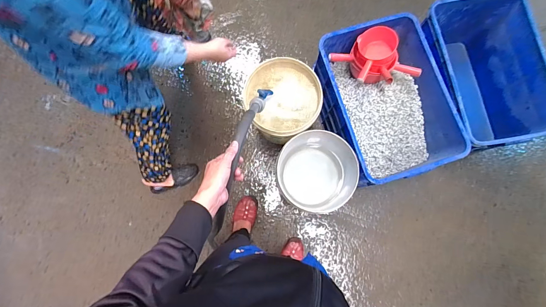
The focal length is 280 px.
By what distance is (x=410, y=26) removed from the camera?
44.84 inches

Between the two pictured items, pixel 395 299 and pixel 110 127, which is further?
pixel 110 127

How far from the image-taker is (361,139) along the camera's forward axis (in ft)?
3.923

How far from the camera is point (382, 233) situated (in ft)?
4.443

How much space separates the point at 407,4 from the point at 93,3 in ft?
5.113

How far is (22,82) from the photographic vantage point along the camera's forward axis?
5.205ft

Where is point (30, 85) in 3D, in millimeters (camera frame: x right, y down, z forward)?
(-1281, -360, 1572)

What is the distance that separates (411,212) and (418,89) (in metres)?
0.589

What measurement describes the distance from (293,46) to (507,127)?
1.090 metres

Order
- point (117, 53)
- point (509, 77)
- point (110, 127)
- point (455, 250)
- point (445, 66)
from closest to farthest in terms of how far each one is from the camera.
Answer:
point (117, 53) → point (445, 66) → point (509, 77) → point (455, 250) → point (110, 127)

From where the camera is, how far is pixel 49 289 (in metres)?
1.377

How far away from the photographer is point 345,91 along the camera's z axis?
1231mm

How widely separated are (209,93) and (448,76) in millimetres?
1088

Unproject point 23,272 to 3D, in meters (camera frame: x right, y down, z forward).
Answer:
(-1.163, 0.555, 1.398)

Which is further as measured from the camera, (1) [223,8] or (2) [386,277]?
(1) [223,8]

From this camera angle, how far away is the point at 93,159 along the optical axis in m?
1.466

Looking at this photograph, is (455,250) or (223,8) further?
(223,8)

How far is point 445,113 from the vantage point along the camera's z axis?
3.515 ft

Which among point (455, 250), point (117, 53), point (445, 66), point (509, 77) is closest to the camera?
point (117, 53)

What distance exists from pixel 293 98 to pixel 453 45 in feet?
3.222

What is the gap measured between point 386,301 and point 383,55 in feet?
3.646

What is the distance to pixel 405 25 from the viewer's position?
1177 millimetres

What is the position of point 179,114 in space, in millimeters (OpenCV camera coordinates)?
(-481, -202, 1491)
